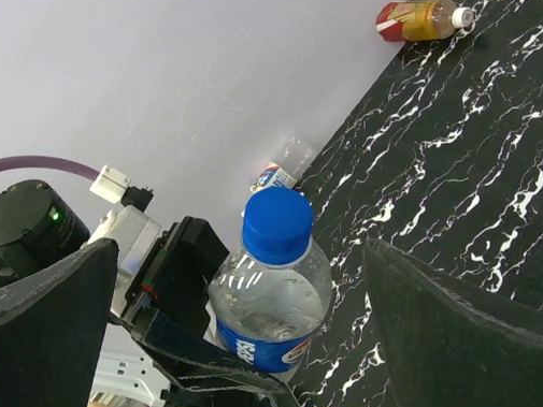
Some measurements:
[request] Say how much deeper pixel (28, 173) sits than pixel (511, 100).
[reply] 9.9 cm
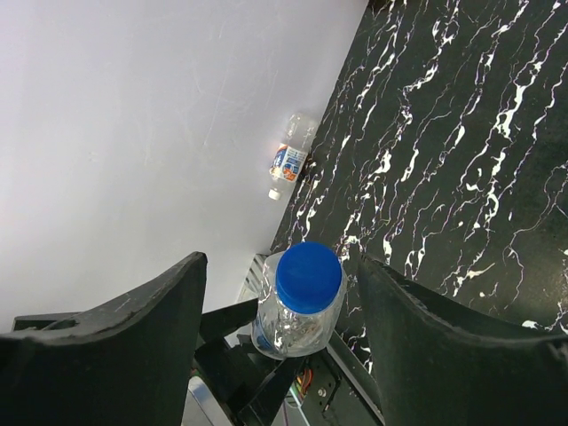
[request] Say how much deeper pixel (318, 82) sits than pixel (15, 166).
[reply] 15.0 cm
